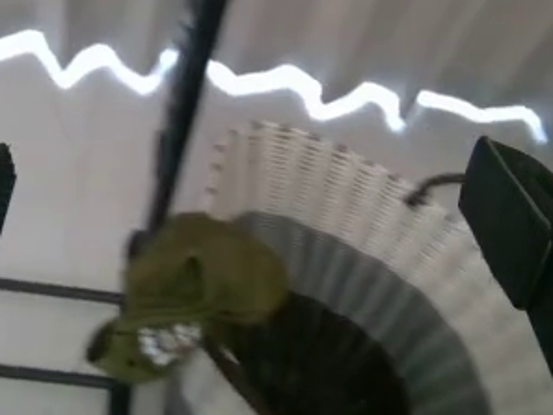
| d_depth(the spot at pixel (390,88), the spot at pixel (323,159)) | 691 mm |
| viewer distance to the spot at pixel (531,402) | 673 mm |
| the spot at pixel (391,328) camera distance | 874 mm |
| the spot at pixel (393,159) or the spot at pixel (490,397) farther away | the spot at pixel (393,159) |
